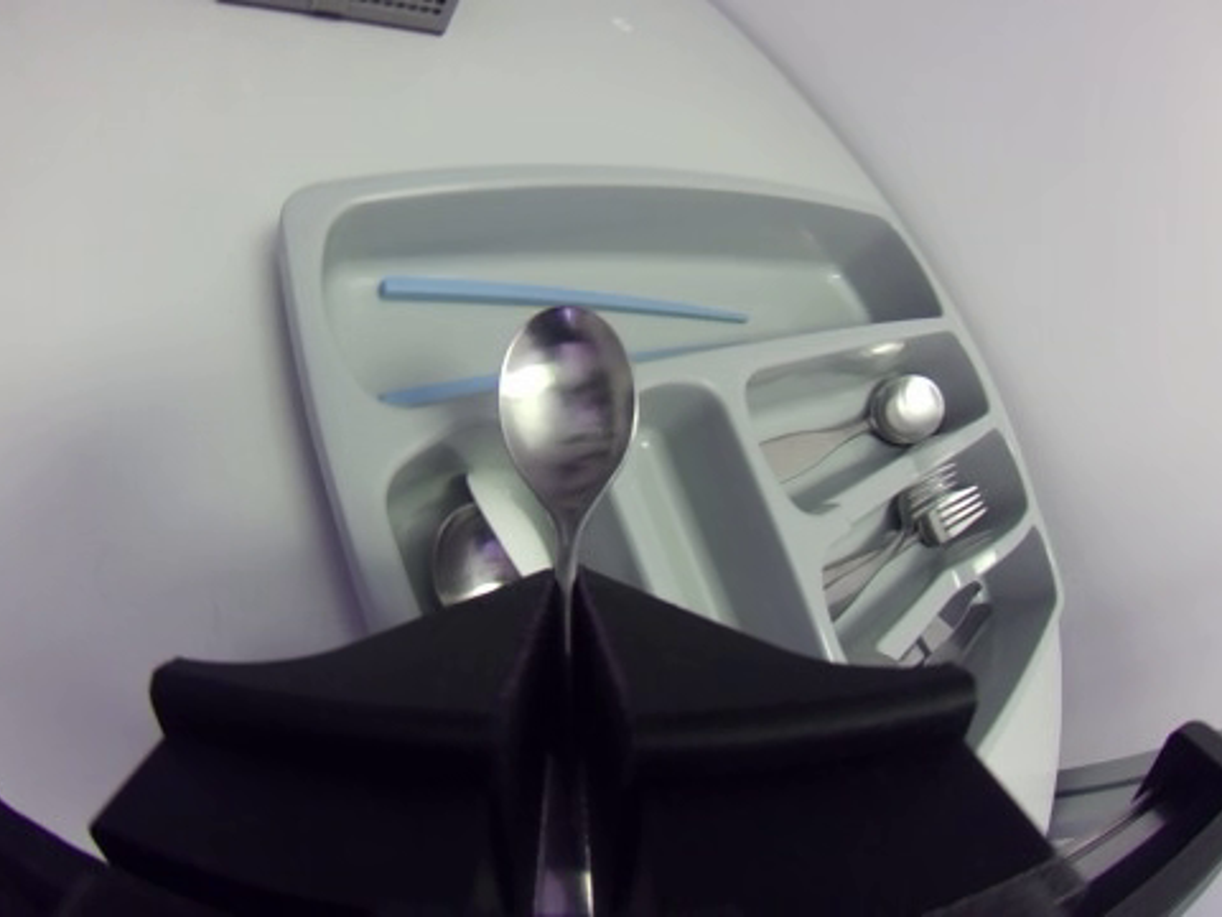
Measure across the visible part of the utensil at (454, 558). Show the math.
Real span: about 1.8 cm
Opposite edges: (430, 571), (494, 539)
Span in pixels = sqrt((494 - 430)^2 + (571 - 539)^2) = 72 px
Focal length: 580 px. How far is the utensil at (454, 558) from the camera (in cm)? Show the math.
Distance from the camera = focal length * real span / span in pixels = 580 * 1.8 / 72 = 14.5 cm
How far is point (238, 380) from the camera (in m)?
0.156
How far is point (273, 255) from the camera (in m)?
0.177
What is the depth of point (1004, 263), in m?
0.450
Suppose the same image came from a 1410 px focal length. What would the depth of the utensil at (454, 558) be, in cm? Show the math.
Distance from the camera = focal length * real span / span in pixels = 1410 * 1.8 / 72 = 35.2 cm
